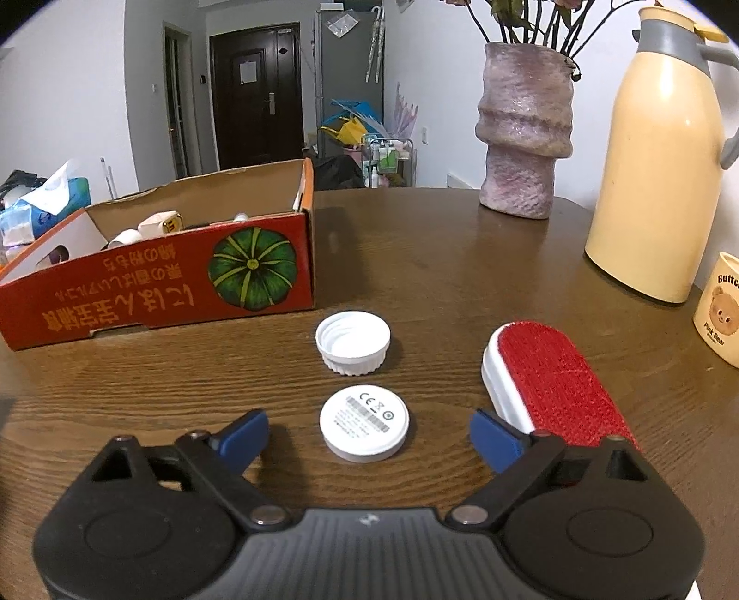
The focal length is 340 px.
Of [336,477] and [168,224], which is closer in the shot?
[336,477]

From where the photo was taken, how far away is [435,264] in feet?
0.968

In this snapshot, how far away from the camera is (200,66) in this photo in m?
2.828

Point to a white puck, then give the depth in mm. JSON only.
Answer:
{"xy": [364, 423], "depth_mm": 151}

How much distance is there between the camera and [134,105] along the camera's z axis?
172.5 cm

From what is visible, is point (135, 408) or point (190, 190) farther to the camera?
point (190, 190)

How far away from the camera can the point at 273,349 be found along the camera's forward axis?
20.6 centimetres

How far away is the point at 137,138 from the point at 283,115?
7.551 feet

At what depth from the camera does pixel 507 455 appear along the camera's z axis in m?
0.102

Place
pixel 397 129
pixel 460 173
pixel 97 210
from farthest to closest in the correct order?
pixel 397 129, pixel 460 173, pixel 97 210

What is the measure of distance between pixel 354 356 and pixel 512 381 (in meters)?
0.081

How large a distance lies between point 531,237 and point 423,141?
1.509m

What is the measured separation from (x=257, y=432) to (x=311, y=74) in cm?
472.1

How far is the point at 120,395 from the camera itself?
17.0 cm

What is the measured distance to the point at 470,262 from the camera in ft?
0.982

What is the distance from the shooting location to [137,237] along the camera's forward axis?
0.280 meters

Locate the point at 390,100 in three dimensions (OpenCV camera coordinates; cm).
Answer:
(14.4, -170.1, 209.0)

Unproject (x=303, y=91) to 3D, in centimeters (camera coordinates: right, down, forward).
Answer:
(-86.2, -309.5, 353.3)
